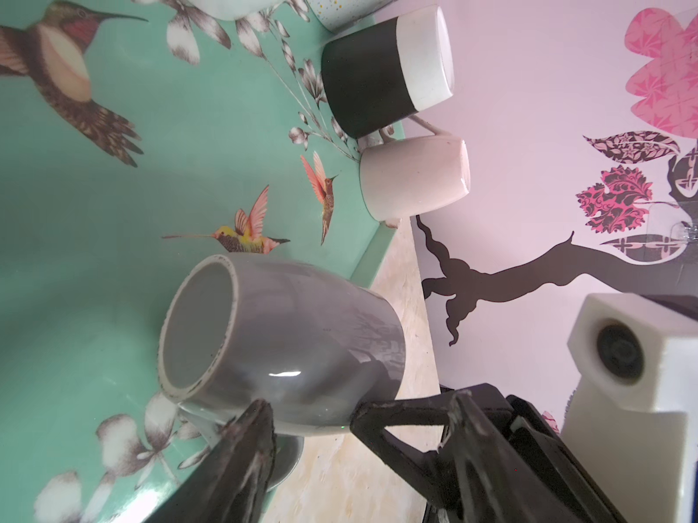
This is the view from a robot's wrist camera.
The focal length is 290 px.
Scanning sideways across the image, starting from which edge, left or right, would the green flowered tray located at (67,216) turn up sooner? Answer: Left.
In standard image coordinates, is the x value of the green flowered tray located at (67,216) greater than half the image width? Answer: No.
